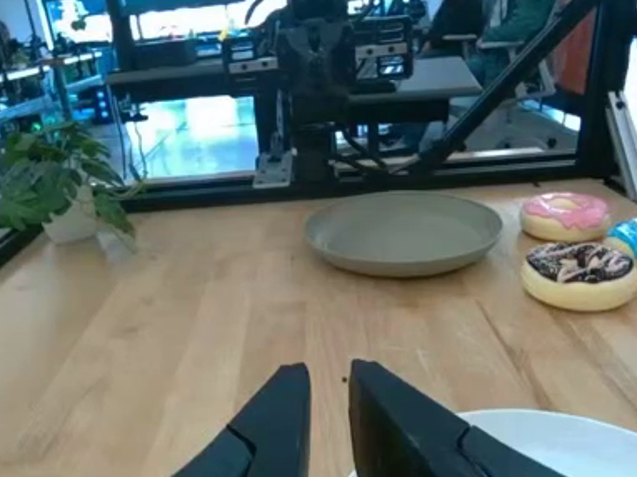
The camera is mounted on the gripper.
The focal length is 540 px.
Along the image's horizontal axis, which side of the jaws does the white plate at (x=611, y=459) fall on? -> Right
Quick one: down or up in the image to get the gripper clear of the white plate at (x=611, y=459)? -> Up
